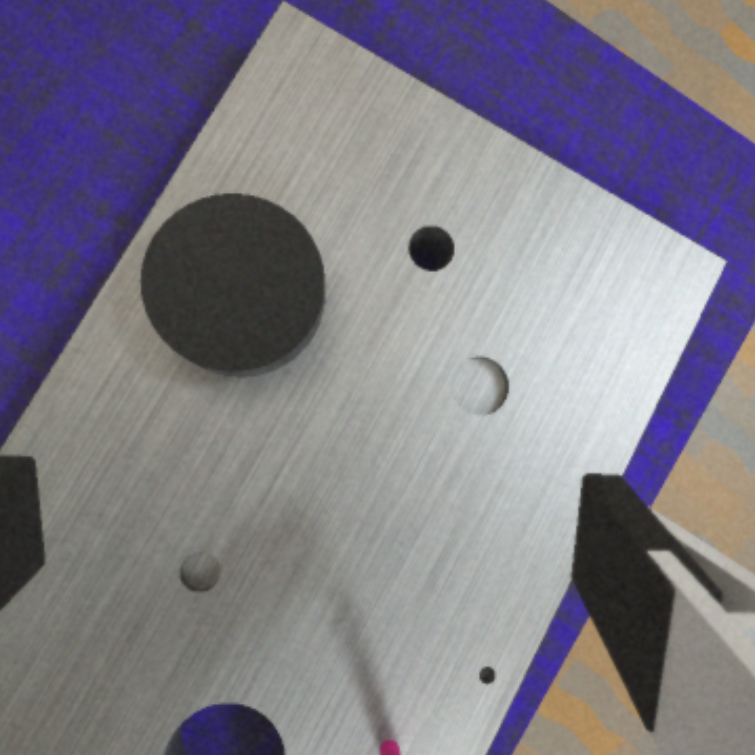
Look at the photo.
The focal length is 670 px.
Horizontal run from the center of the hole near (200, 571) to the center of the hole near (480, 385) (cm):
9.0 centimeters
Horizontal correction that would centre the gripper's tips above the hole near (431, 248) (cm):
7.4 centimeters
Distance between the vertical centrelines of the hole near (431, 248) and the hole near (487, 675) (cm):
11.9 centimeters
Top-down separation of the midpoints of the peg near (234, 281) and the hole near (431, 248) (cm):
5.5 centimeters
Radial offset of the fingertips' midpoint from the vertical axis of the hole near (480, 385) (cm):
5.3 centimeters
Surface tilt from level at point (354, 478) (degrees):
0 degrees
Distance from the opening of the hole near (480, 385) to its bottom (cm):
0.4 centimeters
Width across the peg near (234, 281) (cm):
4.5 centimeters
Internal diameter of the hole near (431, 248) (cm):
1.3 centimeters
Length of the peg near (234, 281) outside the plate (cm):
1.7 centimeters
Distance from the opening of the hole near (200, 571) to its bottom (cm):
0.4 centimeters
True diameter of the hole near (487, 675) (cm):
0.5 centimeters
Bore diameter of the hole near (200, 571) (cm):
1.0 centimeters
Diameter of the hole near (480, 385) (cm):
1.7 centimeters
